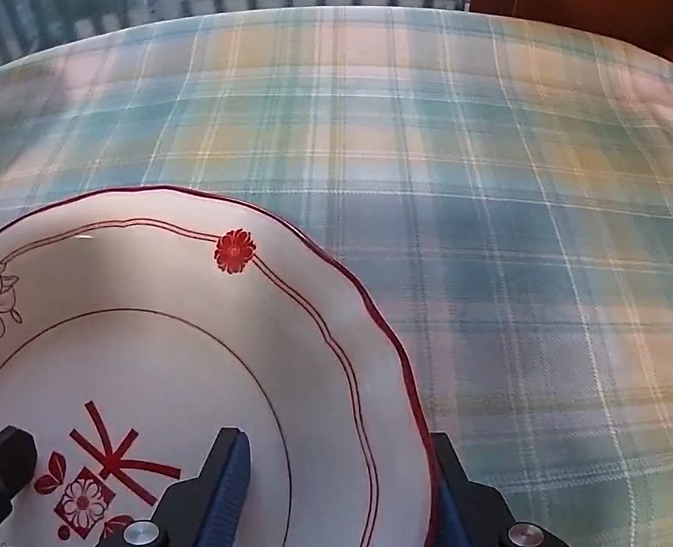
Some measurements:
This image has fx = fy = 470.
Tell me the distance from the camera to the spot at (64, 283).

13.6cm.

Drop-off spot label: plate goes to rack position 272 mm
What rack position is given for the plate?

The plate goes to rack position 272 mm.

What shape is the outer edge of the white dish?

The dish has a rounded, gently wavy edge.

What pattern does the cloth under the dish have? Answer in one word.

Plaid

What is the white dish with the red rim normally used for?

Serving or eating food

